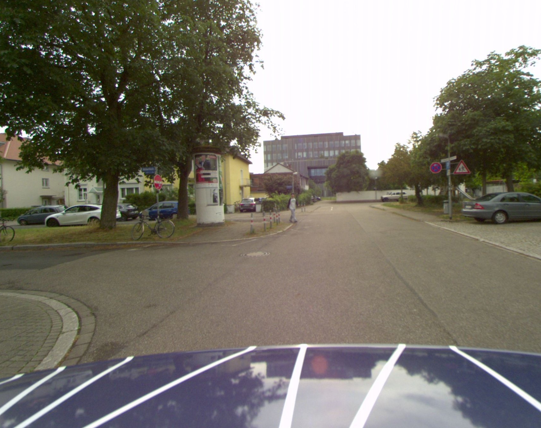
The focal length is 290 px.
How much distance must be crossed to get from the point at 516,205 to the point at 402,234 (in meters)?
5.61

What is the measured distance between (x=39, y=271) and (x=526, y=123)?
18.7 meters

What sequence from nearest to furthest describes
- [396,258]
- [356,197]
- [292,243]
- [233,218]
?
[396,258]
[292,243]
[233,218]
[356,197]

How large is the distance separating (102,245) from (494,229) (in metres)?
15.6

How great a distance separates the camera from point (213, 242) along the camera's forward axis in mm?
11839

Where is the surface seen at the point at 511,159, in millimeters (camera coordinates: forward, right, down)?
(13050, 12142, -2702)

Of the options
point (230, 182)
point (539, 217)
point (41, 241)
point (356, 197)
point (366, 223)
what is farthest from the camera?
point (356, 197)

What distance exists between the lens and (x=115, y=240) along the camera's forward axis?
12468 mm

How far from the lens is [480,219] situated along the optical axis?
1184cm

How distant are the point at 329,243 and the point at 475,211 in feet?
25.4

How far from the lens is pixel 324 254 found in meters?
7.90

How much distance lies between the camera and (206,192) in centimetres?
1493

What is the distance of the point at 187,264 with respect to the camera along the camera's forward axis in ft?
25.5

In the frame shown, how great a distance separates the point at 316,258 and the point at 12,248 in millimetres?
11862

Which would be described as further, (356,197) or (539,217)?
(356,197)

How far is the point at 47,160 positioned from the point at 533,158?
76.9ft

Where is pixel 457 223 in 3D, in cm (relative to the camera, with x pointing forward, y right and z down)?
(1399, 978, 49)

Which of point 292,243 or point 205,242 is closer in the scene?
point 292,243

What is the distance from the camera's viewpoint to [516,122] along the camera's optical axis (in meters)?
12.4

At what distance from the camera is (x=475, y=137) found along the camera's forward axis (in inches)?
508

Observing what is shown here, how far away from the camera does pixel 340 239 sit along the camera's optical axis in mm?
10500

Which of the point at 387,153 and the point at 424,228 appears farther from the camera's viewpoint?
the point at 387,153

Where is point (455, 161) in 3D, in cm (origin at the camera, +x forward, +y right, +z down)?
(1643, 1143, -320)
